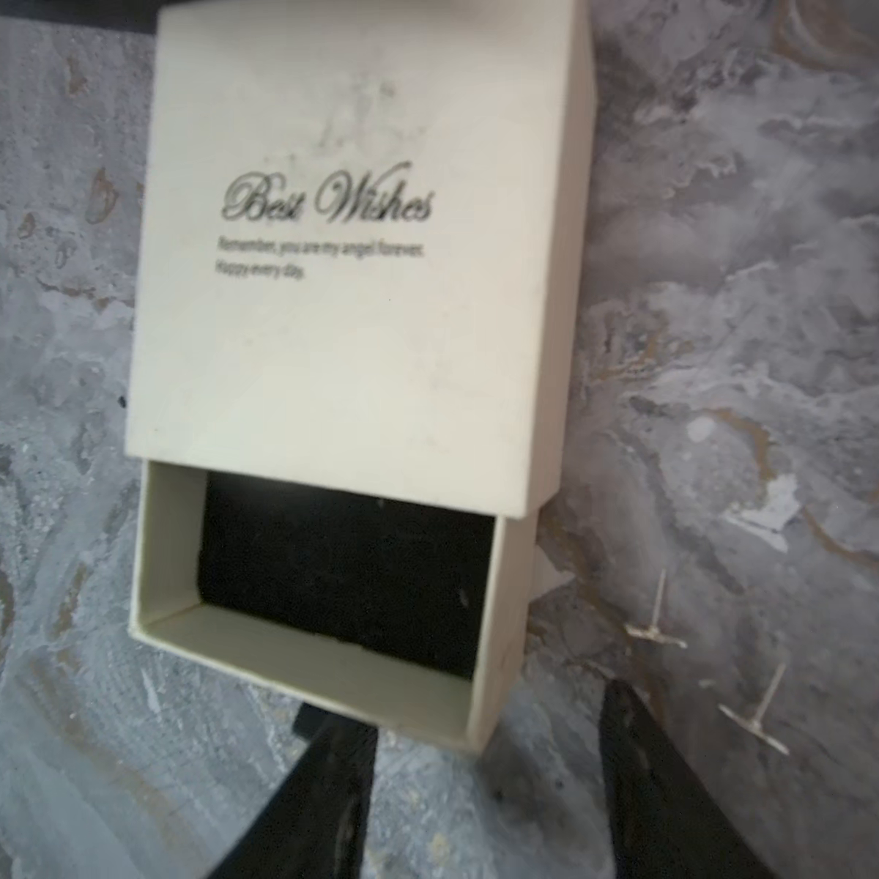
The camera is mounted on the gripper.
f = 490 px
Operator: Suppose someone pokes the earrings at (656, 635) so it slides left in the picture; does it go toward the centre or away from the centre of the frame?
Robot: toward the centre
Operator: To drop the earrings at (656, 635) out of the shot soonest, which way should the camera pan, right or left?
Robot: left
